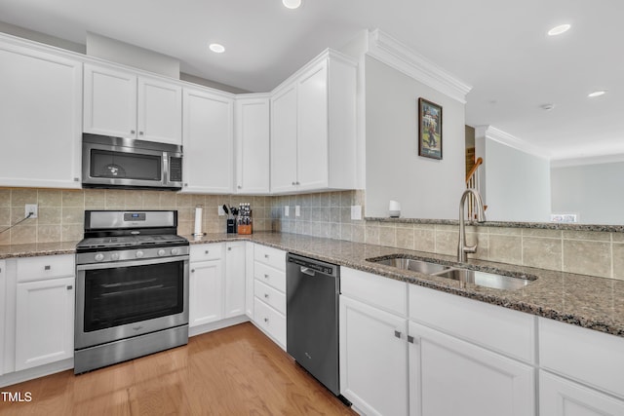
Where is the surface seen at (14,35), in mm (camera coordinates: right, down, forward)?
(-2386, -1382, 2201)

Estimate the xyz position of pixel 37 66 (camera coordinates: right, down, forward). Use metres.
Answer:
(-2.07, -1.07, 2.08)

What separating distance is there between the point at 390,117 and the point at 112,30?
2.51 meters

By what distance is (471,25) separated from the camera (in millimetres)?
2258

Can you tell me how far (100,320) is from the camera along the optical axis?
2.04m

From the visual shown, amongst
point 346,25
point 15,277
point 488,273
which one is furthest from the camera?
point 346,25

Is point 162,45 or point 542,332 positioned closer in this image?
point 542,332

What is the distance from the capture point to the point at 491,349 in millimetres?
972

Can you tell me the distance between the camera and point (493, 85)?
3.37 meters

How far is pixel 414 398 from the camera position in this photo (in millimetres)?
1227

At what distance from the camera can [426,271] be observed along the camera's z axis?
5.67 ft

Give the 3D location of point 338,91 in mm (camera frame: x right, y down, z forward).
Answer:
(221, -963, 2262)

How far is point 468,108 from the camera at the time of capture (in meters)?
4.16

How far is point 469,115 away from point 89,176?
16.6ft

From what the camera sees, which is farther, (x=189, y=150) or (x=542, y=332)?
(x=189, y=150)

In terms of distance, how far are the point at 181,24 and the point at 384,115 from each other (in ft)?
6.10

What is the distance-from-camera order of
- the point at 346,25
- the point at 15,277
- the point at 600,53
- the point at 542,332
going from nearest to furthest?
the point at 542,332
the point at 15,277
the point at 346,25
the point at 600,53

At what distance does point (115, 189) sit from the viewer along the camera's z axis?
2568 mm

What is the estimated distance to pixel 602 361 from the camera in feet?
2.46

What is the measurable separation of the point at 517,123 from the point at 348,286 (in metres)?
5.15

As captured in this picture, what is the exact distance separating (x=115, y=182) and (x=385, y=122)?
7.91 feet

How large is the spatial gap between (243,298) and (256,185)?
1.18 meters

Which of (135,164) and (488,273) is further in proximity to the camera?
(135,164)
